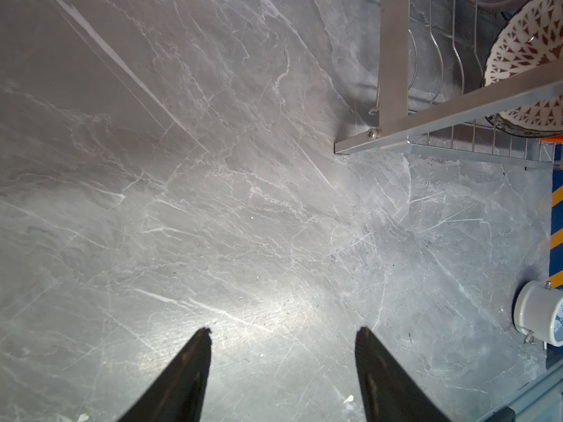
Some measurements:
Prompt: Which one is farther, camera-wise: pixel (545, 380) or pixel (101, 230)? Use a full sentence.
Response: Between pixel (545, 380) and pixel (101, 230), the greater distance from the camera belongs to pixel (545, 380).

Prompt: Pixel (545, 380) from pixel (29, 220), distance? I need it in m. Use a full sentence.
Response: The vector from pixel (545, 380) to pixel (29, 220) has a length of 0.794 m.

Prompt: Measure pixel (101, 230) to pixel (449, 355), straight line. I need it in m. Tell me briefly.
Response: Straight-line distance, pixel (101, 230) to pixel (449, 355): 0.440 m.

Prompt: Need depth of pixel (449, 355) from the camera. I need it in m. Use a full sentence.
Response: Judging by eye, pixel (449, 355) is 0.335 m from the camera.

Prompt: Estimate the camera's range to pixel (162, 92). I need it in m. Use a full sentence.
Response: The distance between the lens and pixel (162, 92) is 0.181 m.

